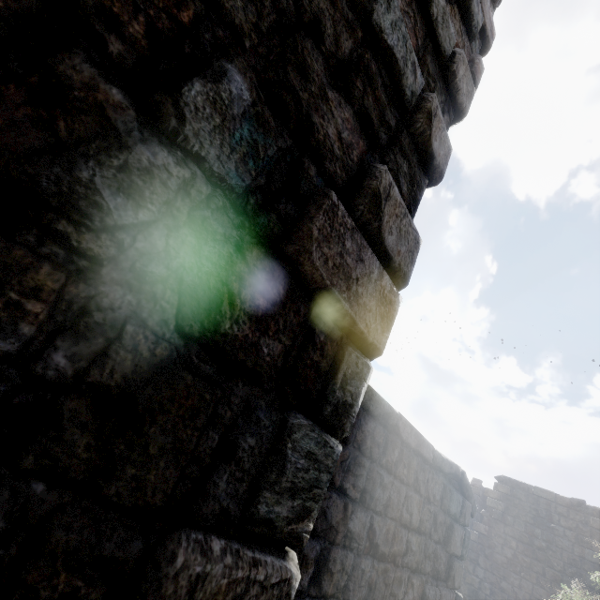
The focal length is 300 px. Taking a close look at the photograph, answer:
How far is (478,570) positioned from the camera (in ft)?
44.4

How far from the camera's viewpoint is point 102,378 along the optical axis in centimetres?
68

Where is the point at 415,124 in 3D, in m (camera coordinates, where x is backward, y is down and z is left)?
(-1.72, -1.01, -0.66)

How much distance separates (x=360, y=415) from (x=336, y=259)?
99.5 inches

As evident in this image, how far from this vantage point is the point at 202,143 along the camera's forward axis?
0.86 metres

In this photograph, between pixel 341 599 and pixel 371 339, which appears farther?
pixel 341 599

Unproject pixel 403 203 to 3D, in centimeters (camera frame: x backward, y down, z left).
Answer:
(-155, -50, -54)

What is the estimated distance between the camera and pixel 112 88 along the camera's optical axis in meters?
0.71

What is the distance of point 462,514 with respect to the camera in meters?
4.99

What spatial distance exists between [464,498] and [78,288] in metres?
6.50

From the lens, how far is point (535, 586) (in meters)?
12.4

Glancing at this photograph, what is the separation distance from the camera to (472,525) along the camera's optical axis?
56.6 feet

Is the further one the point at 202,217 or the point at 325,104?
the point at 325,104

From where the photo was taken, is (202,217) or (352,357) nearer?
(202,217)

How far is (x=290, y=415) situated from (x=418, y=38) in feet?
7.67

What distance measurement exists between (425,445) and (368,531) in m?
1.41

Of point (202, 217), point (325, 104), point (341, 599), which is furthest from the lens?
point (341, 599)

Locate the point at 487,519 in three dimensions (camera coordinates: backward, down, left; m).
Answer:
(-14.40, 10.55, -8.98)

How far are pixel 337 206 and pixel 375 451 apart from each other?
311cm

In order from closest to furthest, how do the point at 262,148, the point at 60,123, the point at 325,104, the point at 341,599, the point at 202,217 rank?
the point at 60,123, the point at 202,217, the point at 262,148, the point at 325,104, the point at 341,599

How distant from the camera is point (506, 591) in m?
12.7

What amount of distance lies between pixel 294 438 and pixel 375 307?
0.66 meters

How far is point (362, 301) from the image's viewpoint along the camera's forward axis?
1280 millimetres
